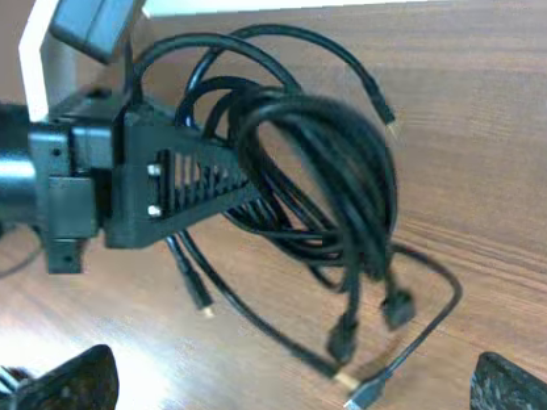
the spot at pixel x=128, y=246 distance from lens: 20.7 centimeters.
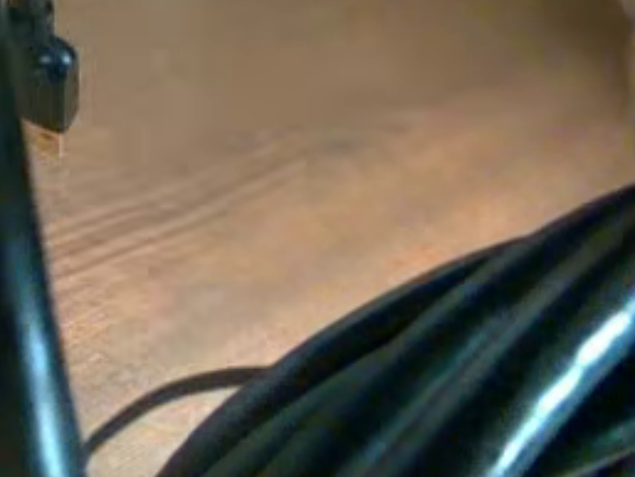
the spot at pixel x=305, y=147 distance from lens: 51.4 centimeters.
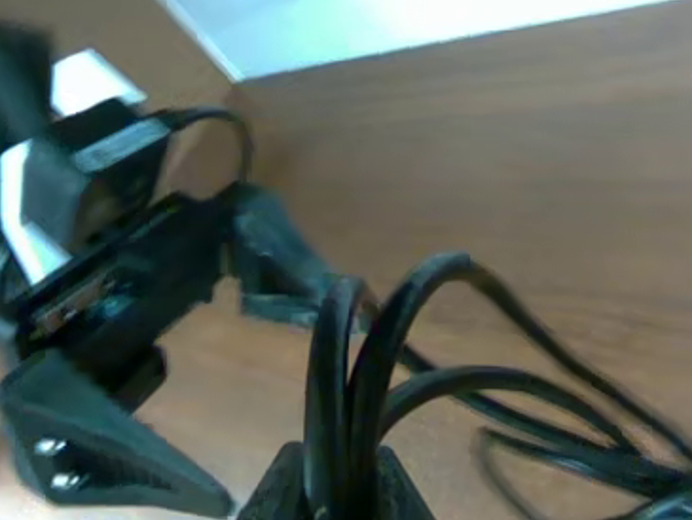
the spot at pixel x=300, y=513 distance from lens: 7.7 centimeters.
